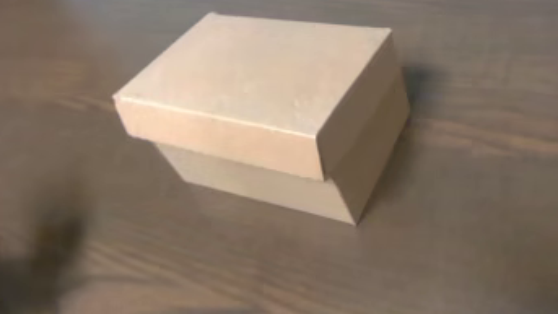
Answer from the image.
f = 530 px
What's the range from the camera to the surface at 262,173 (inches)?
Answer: Looks like 17.4 inches.
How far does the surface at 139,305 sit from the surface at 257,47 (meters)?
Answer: They're about 0.239 meters apart.
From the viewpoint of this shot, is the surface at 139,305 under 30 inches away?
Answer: Yep
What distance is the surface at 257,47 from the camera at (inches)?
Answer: It's 18.0 inches away.
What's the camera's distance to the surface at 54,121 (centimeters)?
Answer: 68.9 centimeters.
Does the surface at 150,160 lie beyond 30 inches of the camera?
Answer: Nope
